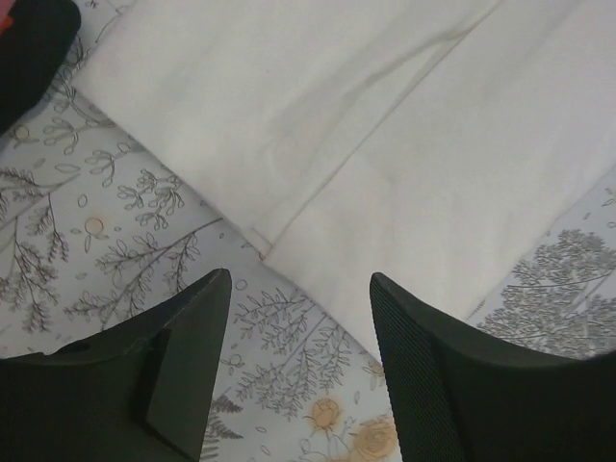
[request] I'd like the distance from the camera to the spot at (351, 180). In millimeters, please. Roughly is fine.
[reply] 200mm
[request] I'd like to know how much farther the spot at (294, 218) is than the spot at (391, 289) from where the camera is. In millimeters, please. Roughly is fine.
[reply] 79mm
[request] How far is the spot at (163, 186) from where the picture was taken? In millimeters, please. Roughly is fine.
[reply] 192mm
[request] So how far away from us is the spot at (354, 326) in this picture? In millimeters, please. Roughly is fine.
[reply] 217mm
